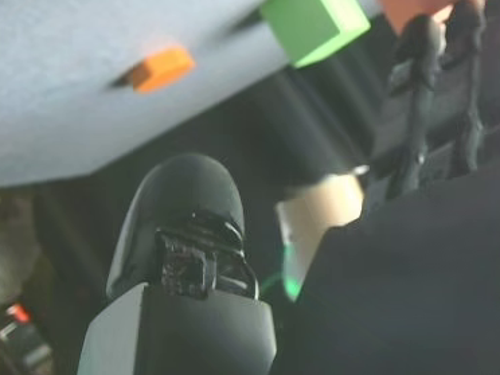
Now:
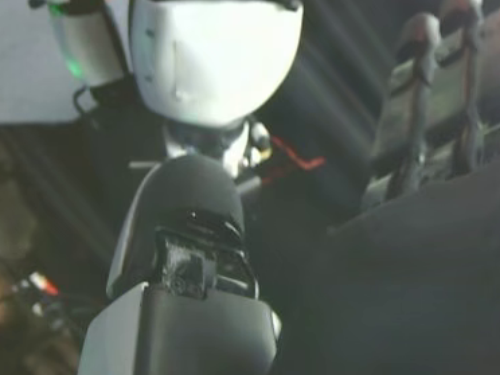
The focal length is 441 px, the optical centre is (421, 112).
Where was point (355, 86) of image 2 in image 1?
[368, 152]
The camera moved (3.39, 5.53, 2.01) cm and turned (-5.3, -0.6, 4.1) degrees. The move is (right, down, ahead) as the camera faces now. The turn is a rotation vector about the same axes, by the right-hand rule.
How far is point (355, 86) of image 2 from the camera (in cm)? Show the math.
In image 1: (368, 152)
Lens distortion: small
Without the rotation = (368, 152) rotated by (5.3, 0.6, -4.1) degrees = (374, 115)
Shift in y = 115 − 86 = 29 px
Pixels from centre = 115 − 112 = 3 px
Depth = (focal length × move down − pixels from centre × move ahead) ÷ shift = (441 × 5.53 − 3 × 2.01) ÷ 29 = (2438.73 − 6.03) ÷ 29 = 2432.7 ÷ 29 = 83.9 cm
